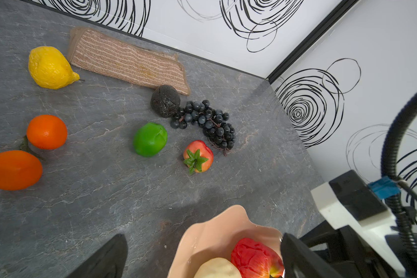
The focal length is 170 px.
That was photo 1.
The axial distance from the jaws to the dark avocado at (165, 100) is 26.5 cm.
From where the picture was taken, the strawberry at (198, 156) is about 30.4 cm away.
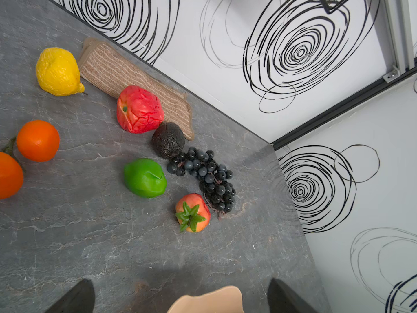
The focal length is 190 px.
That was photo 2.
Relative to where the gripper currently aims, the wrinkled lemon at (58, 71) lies 15.2 cm to the left and 9.0 cm up.
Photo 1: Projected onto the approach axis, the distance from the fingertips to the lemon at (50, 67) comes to 20.3 cm.
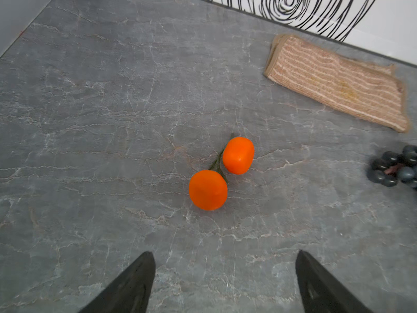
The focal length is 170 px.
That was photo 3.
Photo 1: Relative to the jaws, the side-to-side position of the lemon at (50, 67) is 21.8 cm to the left.
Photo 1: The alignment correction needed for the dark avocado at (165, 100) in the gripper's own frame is 7.2 cm to the left and 1.5 cm up.
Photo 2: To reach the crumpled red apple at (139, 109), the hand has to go left.
